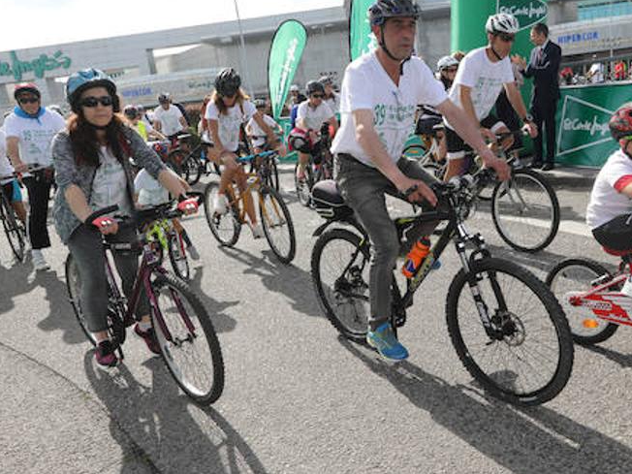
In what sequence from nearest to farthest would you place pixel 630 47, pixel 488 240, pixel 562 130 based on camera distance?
1. pixel 488 240
2. pixel 562 130
3. pixel 630 47

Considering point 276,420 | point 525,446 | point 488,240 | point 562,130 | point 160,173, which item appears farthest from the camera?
point 562,130

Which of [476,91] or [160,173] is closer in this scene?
[160,173]

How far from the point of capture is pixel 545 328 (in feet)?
10.0

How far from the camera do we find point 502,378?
3402 mm

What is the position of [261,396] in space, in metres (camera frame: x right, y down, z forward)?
(-0.34, 1.06, 3.88)

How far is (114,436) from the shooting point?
3.66m

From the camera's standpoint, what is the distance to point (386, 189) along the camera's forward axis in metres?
3.90

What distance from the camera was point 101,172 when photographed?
13.8 feet

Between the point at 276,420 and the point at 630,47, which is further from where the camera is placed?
the point at 630,47

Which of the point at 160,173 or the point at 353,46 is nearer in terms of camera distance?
the point at 160,173

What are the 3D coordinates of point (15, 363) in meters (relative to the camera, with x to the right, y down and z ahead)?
(-2.42, 1.05, 5.09)

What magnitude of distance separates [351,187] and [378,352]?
115 centimetres

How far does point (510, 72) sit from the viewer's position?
6.59 meters

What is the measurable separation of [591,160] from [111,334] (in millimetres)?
8021

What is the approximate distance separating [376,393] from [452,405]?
1.71 feet

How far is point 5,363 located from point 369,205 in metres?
3.42

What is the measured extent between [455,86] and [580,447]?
15.5 ft

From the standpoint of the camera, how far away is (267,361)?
4416 millimetres

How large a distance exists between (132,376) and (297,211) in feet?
18.4

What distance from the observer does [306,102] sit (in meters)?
11.7

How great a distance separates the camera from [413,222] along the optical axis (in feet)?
12.3

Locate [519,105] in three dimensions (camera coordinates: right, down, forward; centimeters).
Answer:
(235, -151, 644)
